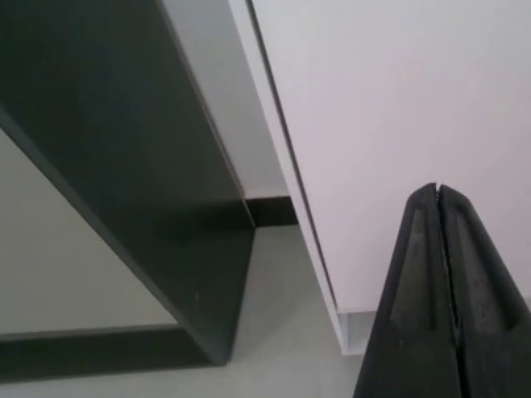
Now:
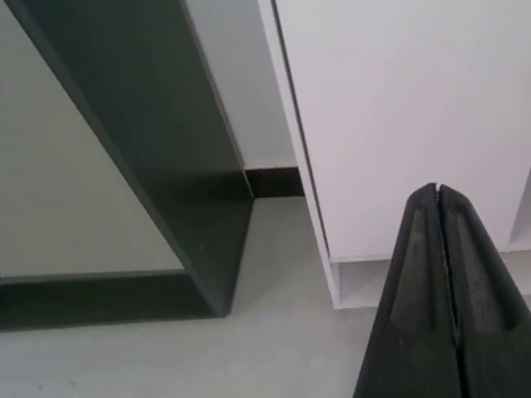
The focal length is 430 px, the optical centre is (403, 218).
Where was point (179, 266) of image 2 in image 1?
[170, 320]
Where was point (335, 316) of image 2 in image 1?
[343, 362]
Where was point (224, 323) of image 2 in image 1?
[224, 371]
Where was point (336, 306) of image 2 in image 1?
[344, 352]
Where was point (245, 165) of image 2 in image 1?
[245, 194]
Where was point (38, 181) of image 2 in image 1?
[6, 242]
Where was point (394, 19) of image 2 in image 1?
[409, 64]
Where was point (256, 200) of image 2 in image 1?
[258, 230]
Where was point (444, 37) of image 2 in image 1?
[468, 83]
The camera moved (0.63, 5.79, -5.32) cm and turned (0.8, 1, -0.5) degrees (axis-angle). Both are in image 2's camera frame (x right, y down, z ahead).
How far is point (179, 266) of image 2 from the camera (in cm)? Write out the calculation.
In image 1: (170, 320)
Lens distortion: small
With the camera's turn undone = (170, 320) rotated by (-0.8, -1, 0.5) degrees = (158, 325)
Disparity in y = 325 − 266 = 59 px
Pixels from centre = 325 − 218 = 107 px
Depth = (focal length × move down − pixels from centre × move ahead) ÷ disparity = (430 × 5.79 − 107 × (-5.32)) ÷ 59 = (2489.7 − (-569.24)) ÷ 59 = 3058.94 ÷ 59 = 51.8 cm
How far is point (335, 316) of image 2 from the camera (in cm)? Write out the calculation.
In image 1: (343, 362)
Lens distortion: small
With the camera's turn undone = (343, 362) rotated by (-0.8, -1, 0.5) degrees = (334, 369)
Disparity in y = 369 − 316 = 53 px
Pixels from centre = 369 − 218 = 151 px
Depth = (focal length × move down − pixels from centre × move ahead) ÷ disparity = (430 × 5.79 − 151 × (-5.32)) ÷ 53 = (2489.7 − (-803.32)) ÷ 53 = 3293.02 ÷ 53 = 62.1 cm
